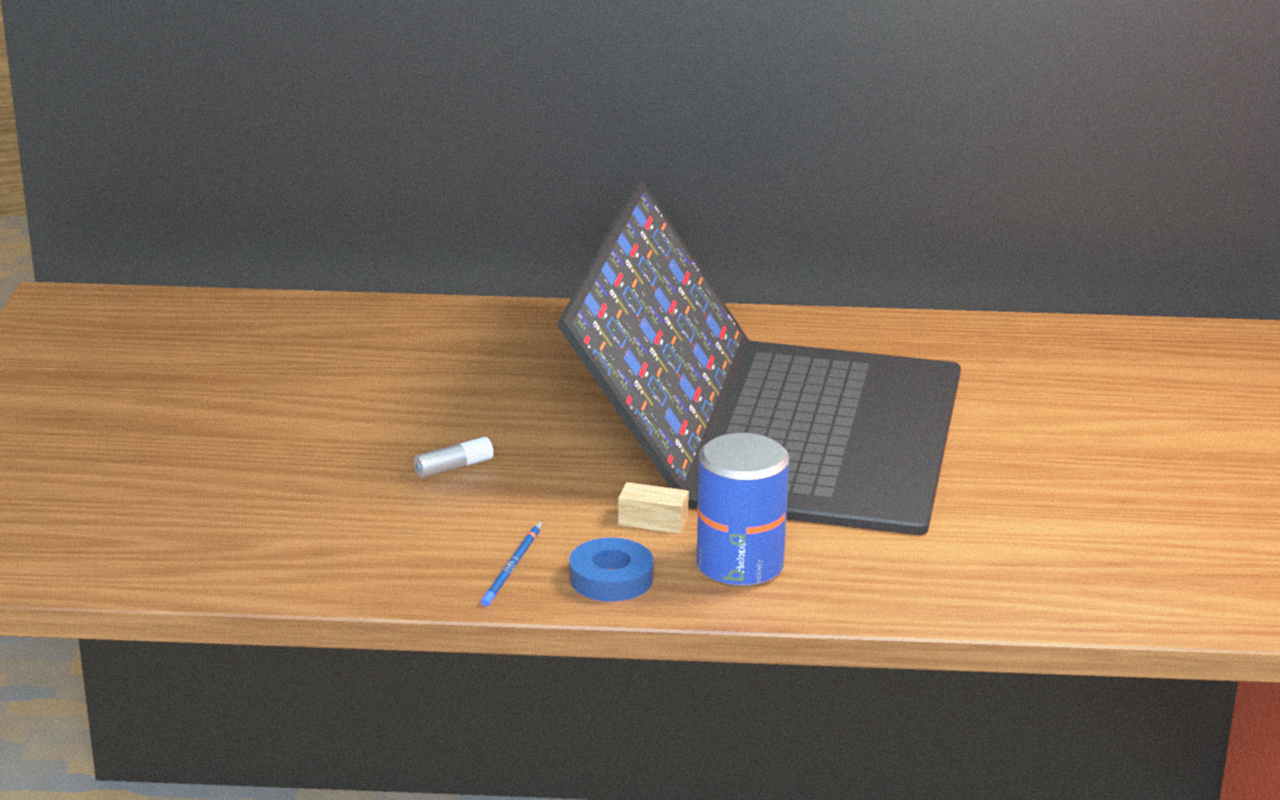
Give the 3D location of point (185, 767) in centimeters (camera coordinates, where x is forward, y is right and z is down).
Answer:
(285.2, -55.1, 44.5)

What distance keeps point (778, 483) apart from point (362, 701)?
1022 mm

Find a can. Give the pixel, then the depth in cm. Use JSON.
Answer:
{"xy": [742, 509], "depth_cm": 191.6}

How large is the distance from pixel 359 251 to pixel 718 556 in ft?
2.420

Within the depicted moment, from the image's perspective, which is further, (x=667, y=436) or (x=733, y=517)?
(x=667, y=436)

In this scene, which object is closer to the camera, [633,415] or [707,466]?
[707,466]

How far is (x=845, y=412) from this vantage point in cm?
220.1

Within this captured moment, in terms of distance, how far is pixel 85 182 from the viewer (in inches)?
98.23

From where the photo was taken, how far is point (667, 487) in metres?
2.101

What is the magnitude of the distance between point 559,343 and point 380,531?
1.284 feet

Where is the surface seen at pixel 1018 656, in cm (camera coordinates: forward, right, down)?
(189.3, 30.4, 20.6)

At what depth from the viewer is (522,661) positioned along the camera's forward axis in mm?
2755

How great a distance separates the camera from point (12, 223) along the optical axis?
434.0cm

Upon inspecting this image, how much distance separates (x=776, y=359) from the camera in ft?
7.533

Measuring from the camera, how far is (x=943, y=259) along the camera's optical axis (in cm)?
248.8

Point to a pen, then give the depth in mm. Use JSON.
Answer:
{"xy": [511, 564], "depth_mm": 1970}

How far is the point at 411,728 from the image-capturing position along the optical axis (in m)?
2.808

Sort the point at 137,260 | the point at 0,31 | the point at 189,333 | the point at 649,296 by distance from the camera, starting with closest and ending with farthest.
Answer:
the point at 649,296
the point at 189,333
the point at 137,260
the point at 0,31

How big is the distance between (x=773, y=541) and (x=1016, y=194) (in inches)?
26.27
